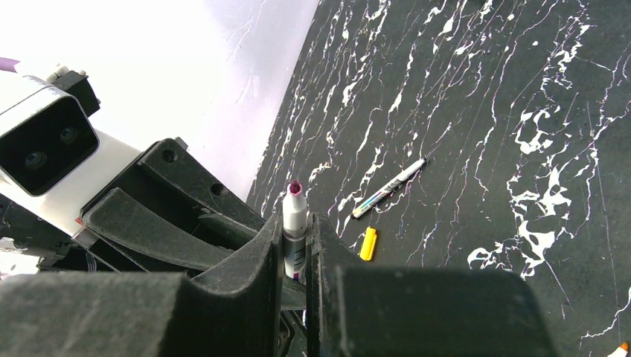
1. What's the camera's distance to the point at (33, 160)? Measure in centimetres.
14.5 centimetres
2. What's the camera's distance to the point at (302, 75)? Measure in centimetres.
70.4 centimetres
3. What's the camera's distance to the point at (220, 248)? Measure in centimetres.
16.6 centimetres
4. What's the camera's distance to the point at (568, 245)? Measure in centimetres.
23.9 centimetres
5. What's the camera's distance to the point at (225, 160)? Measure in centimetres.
76.9 centimetres
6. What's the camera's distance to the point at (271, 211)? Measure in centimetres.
65.3 centimetres
